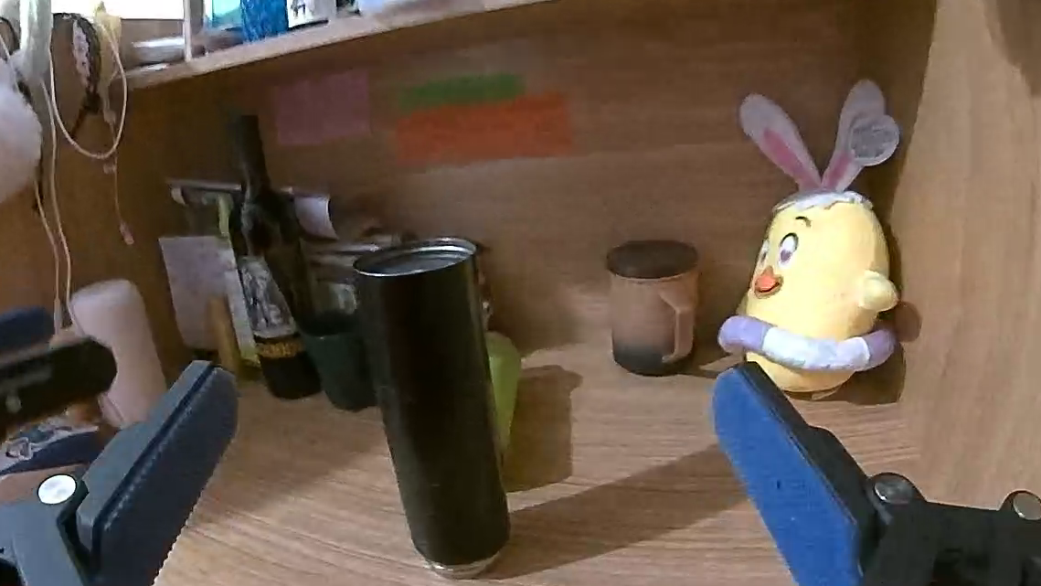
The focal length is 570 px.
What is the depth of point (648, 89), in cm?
54.4
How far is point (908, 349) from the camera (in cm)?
35.6
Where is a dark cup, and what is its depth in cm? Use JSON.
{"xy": [329, 335], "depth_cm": 49.7}
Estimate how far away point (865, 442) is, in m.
0.340
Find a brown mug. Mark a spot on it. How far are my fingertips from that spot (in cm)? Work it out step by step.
Where the fingertips would meet: at (477, 365), depth ≈ 12.9 cm
Brown mug: at (654, 273), depth ≈ 49.9 cm
Ahead = object depth - fingertip depth = 49.9 - 12.9 = 37.0 cm
Right of the fingertips ≈ 16.6 cm
Down from the fingertips ≈ 2.2 cm
Straight-line distance = √(ahead² + right² + down²) = √(37.0² + 16.6² + 2.2²) = 40.6 cm
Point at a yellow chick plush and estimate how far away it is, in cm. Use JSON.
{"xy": [822, 286], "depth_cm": 38.1}
